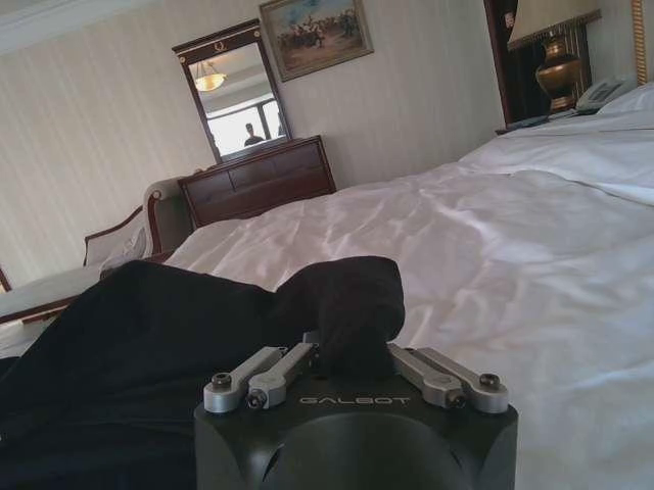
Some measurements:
Question: Say which is nearer to the lens: point (x=111, y=102) or point (x=478, y=244).
Answer: point (x=478, y=244)

Question: How much distance separates the camera from point (x=437, y=172)? Measure in m. Digits only.
Answer: 1.51

Question: In this picture, how far from the camera is point (x=229, y=31)? Measure in m. Digits only.
Answer: 3.21

Question: If I'm looking through this camera, how far away is point (x=177, y=31)? Measure in m. Digits only.
Answer: 3.26

Question: Quick one: depth of point (x=322, y=109)? Measure in m. Digits only.
Answer: 3.43

